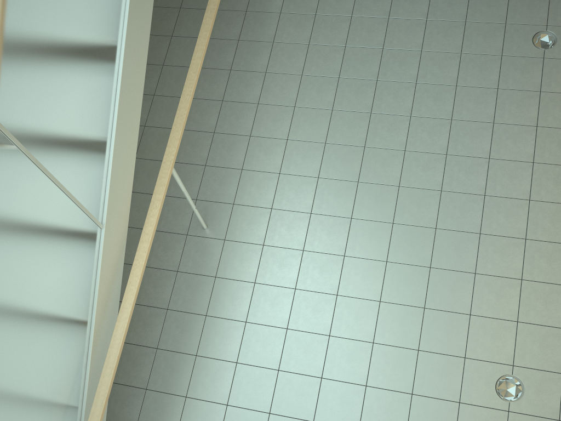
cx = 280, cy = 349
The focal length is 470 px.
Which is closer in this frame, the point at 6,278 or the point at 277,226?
the point at 6,278

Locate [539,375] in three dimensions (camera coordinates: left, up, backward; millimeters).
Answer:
(-1781, -178, -3202)

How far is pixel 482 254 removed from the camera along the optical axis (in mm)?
3453

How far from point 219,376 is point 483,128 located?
9.36 feet

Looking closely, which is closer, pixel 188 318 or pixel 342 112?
pixel 188 318

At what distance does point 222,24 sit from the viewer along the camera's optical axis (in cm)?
426

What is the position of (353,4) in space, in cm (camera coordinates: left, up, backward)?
(-65, 306, -413)

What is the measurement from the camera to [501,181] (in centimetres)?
357

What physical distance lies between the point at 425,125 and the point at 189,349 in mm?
2614

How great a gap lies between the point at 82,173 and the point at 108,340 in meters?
0.96

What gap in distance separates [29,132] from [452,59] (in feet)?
11.4

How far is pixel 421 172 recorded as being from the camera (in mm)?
3670

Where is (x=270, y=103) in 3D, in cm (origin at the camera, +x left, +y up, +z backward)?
(9, 211, -400)

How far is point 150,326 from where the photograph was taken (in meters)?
3.65

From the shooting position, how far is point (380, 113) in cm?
384

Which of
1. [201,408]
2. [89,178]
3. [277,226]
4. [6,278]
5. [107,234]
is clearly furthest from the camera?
[277,226]

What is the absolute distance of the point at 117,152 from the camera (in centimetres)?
258

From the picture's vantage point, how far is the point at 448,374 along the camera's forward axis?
3.28 metres

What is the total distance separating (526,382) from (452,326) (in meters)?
0.62

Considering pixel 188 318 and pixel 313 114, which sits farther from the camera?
pixel 313 114

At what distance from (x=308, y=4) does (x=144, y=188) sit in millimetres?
2254

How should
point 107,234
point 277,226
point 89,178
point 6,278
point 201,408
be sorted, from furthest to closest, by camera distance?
point 277,226, point 201,408, point 107,234, point 89,178, point 6,278

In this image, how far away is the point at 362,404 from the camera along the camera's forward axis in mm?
3306
